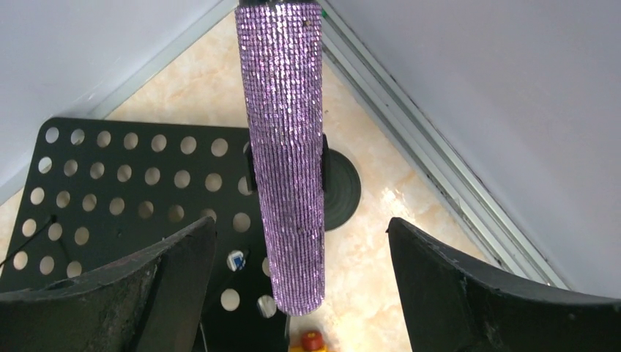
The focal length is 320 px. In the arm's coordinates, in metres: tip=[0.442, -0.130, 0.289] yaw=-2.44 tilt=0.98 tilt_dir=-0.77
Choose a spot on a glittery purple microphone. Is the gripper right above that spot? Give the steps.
Glittery purple microphone: at (283, 147)
Going straight down, the gripper lands at: (310, 220)
Gap right in the picture ≈ -0.009 m
Gap up in the picture ≈ 0.035 m
Picture right, in the arm's axes = (cos(yaw), sin(yaw)) = (cos(-2.44), sin(-2.44)) = (-0.764, -0.645)
Picture up, in the arm's axes = (-sin(yaw), cos(yaw)) = (0.645, -0.764)
Move = gap right × picture right + gap up × picture up = -0.009 × (-0.764, -0.645) + 0.035 × (0.645, -0.764) = (0.029, -0.021) m
Target = tip + move = (0.442, -0.130) + (0.029, -0.021) = (0.471, -0.151) m
Distance to move = √(0.029² + (-0.021)²) = 0.036 m
Lined up (within 0.02 m)? 0.036 ≥ 0.02, so no
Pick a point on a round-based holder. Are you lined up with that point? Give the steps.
Round-based holder: at (343, 189)
Going straight down, the gripper lands at: (310, 220)
Gap right in the picture ≈ 0.013 m
Gap up in the picture ≈ 0.032 m
Picture right, in the arm's axes = (cos(yaw), sin(yaw)) = (cos(-2.44), sin(-2.44)) = (-0.764, -0.645)
Picture up, in the arm's axes = (-sin(yaw), cos(yaw)) = (0.645, -0.764)
Move = gap right × picture right + gap up × picture up = 0.013 × (-0.764, -0.645) + 0.032 × (0.645, -0.764) = (0.011, -0.033) m
Target = tip + move = (0.442, -0.130) + (0.011, -0.033) = (0.453, -0.163) m
Distance to move = √(0.011² + (-0.033)²) = 0.035 m
Lined up (within 0.02 m)? 0.035 ≥ 0.02, so no
